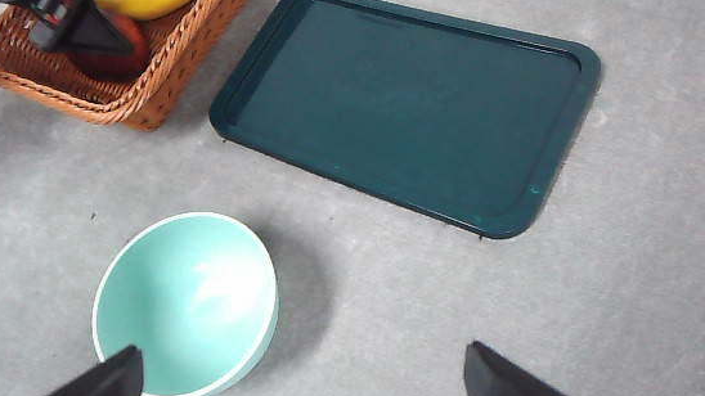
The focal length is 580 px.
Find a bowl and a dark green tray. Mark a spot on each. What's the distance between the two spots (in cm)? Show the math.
Bowl: at (187, 301), depth: about 40.9 cm
Dark green tray: at (409, 103), depth: about 43.8 cm
Gap in the image plane: about 21.8 cm
Depth gap = 43.8 - 40.9 = 2.9 cm
Total distance = sqrt(gap in the image plane^2 + depth gap^2) = sqrt(21.8^2 + 2.9^2) = 22.0 cm
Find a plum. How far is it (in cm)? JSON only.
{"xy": [117, 62], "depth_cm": 49.3}
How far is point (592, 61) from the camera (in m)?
0.409
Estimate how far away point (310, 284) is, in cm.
39.9
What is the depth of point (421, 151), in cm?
41.8
